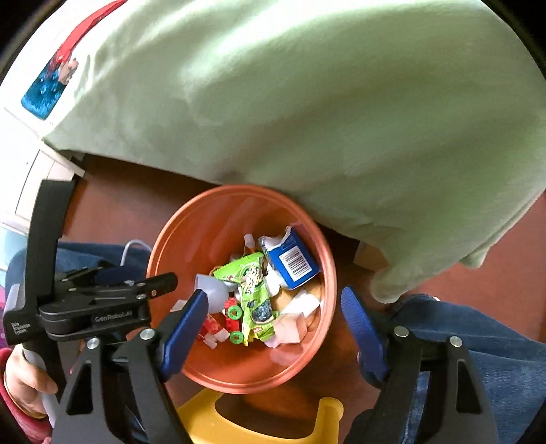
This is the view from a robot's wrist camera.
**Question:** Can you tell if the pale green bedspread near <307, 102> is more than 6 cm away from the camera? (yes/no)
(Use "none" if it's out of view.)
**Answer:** yes

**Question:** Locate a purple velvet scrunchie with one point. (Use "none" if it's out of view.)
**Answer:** none

